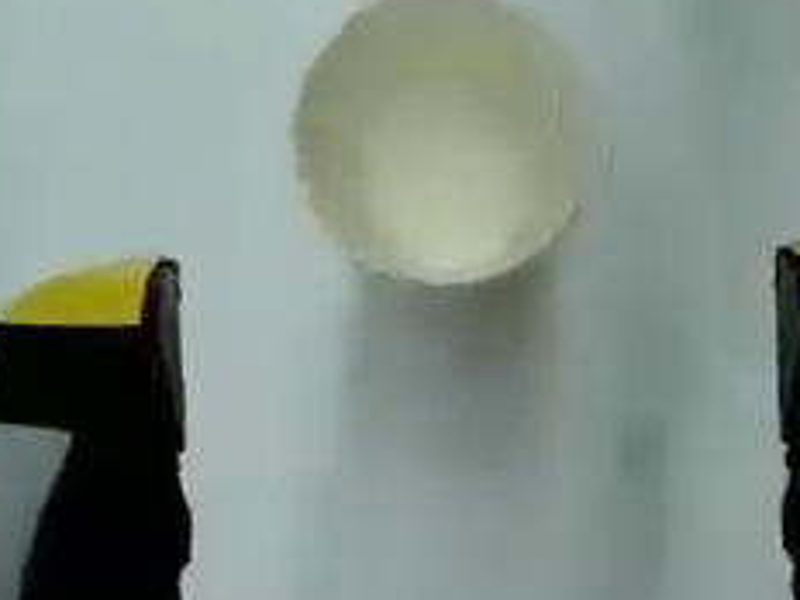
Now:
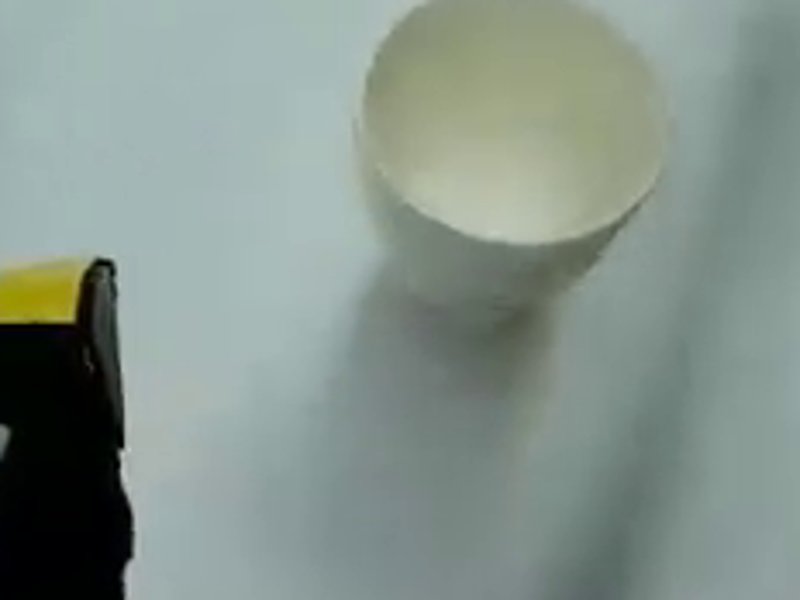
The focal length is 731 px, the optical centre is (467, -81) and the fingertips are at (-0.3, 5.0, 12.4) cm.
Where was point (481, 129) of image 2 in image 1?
[421, 163]
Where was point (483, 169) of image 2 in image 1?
[442, 198]
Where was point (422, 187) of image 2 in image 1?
[389, 236]
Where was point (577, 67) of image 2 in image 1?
[502, 70]
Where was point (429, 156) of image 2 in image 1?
[375, 201]
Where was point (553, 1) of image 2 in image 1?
[465, 1]
